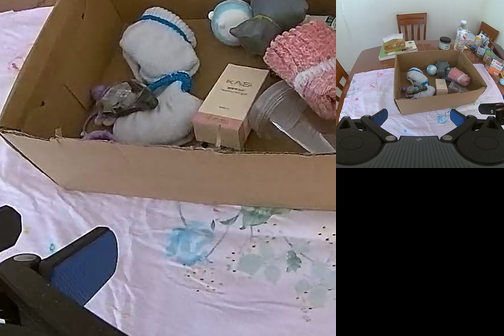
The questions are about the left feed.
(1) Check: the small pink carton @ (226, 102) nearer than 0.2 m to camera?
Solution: Nope.
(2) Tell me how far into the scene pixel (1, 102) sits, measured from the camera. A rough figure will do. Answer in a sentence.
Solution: Pixel (1, 102) has a depth from the camera of 0.48 m.
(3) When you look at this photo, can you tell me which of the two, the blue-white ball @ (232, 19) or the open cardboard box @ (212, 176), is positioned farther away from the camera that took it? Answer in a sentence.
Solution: Of the blue-white ball @ (232, 19) and the open cardboard box @ (212, 176), the more distant from the viewpoint is the blue-white ball.
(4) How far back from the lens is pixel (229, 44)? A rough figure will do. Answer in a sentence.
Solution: The distance from the camera to pixel (229, 44) is 0.41 m.
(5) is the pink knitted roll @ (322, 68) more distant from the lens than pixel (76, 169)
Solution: Nope.
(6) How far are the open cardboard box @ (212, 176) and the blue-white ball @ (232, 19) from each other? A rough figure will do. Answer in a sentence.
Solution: The 3D distance between the open cardboard box @ (212, 176) and the blue-white ball @ (232, 19) comes to 0.17 m.
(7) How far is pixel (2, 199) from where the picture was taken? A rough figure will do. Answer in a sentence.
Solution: Pixel (2, 199) has a depth from the camera of 0.41 m.
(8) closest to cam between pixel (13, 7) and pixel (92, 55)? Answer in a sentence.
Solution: Of pixel (92, 55) and pixel (13, 7), the one nearer the lens is pixel (92, 55).
